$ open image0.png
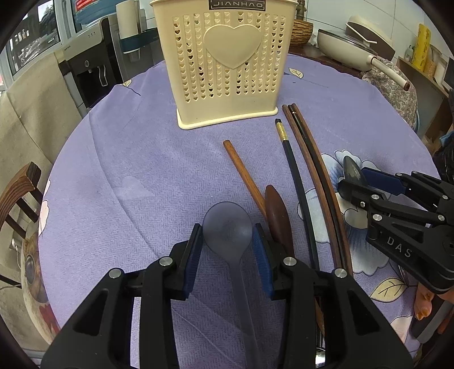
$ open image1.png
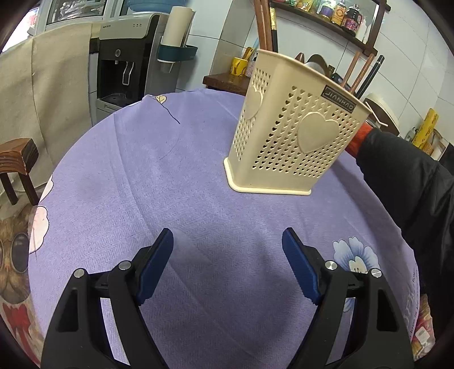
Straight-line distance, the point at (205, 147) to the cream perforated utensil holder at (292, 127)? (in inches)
5.3

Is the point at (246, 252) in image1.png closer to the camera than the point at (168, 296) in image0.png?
no

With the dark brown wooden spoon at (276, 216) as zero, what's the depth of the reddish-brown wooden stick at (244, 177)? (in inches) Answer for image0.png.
1.5

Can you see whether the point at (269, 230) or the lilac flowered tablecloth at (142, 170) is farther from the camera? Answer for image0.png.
lilac flowered tablecloth at (142, 170)

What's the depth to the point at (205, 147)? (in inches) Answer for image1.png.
9.8

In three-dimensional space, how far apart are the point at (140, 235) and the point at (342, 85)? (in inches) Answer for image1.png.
11.9

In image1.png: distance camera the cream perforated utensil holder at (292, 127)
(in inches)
6.0

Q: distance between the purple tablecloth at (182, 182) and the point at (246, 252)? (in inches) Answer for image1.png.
4.1

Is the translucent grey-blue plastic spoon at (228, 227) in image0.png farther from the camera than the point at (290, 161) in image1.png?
no

